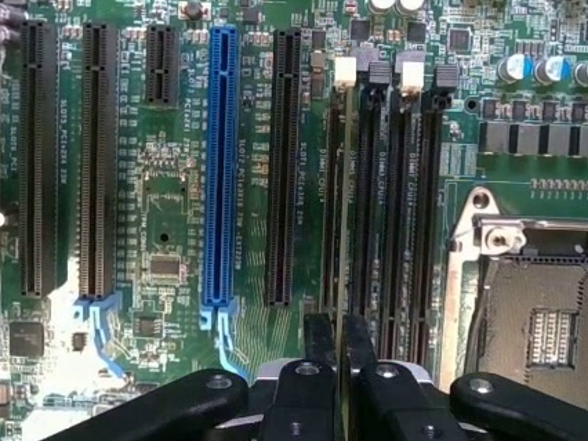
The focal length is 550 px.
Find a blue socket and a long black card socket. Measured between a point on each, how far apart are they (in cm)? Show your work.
Blue socket: at (218, 169), depth ≈ 17.7 cm
Long black card socket: at (285, 169), depth ≈ 17.9 cm
Difference across the image ≈ 2.1 cm
Depth difference = 17.9 - 17.7 = 0.2 cm
Straight-line distance = sqrt(difference across the image^2 + depth difference^2) = sqrt(2.1^2 + 0.2^2) = 2.1 cm
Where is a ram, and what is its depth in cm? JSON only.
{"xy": [334, 216], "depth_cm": 18.2}
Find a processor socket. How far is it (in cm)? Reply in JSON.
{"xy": [552, 320], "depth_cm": 18.6}
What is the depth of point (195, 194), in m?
0.183
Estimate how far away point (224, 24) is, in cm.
17.9
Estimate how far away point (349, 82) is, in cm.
16.4
